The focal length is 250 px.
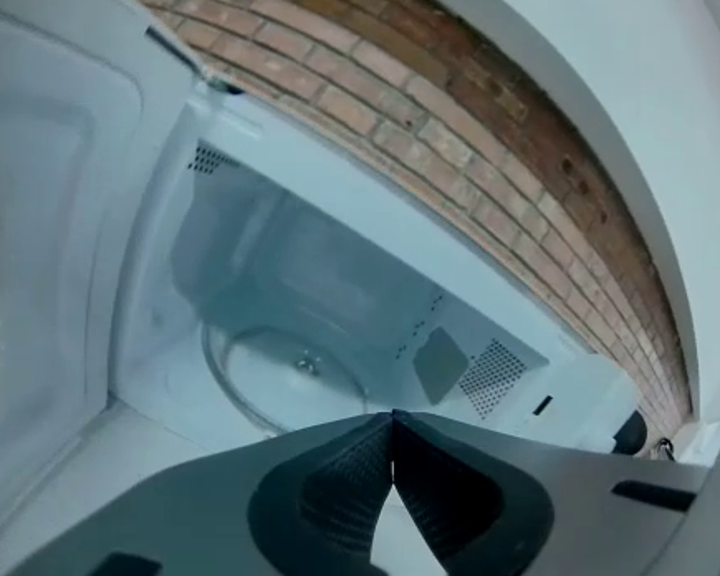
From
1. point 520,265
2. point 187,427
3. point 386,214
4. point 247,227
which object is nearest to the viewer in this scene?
point 386,214

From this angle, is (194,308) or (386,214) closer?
(386,214)

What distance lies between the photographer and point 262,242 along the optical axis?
1.196 feet

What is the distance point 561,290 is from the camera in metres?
0.51

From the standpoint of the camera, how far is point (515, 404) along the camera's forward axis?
0.18 m

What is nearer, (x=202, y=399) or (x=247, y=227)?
(x=202, y=399)

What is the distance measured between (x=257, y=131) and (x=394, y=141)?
0.37m

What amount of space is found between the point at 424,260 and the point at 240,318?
0.842ft

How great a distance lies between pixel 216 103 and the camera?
0.328 feet

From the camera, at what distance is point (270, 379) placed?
0.821 feet

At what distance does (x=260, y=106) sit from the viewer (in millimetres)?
104

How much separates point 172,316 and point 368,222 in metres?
0.21

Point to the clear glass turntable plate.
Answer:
[282, 373]

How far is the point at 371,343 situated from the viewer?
417 mm

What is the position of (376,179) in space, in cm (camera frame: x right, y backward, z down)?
(0.8, -11.5, -5.3)

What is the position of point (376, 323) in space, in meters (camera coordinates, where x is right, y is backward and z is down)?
(0.027, -0.411, 0.059)

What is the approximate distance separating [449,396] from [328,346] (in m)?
0.18

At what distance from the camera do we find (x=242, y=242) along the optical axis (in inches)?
13.36
